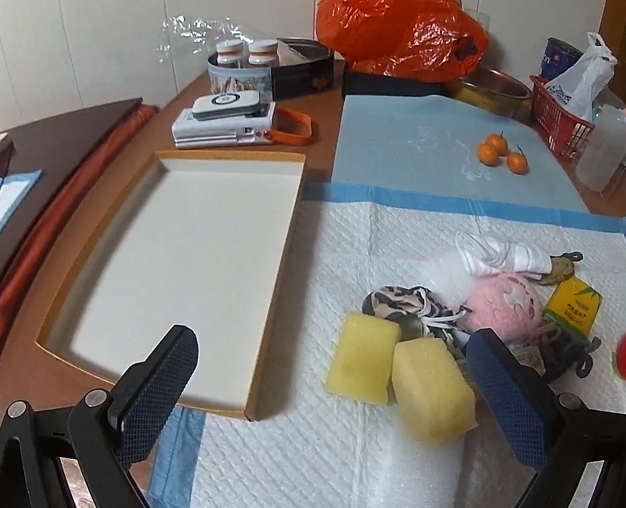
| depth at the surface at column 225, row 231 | 33.1 centimetres. |
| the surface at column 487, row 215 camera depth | 35.1 centimetres. |
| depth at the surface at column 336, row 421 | 21.2 centimetres. |
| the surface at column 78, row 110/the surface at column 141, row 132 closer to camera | The surface at column 141, row 132. |
